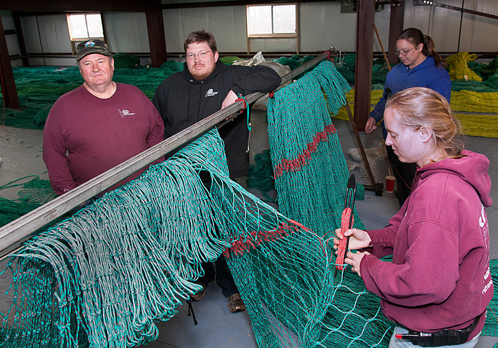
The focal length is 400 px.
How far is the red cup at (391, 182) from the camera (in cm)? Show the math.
Edge pixels: (390, 175), (388, 192)
Physical size ≈ 15.3 cm
Apparent size = √((390 - 388)² + (192 - 175)²) = 17 px
Depth = focal length × physical size / apparent size = 400 × 15.3 / 17 = 360.0 cm
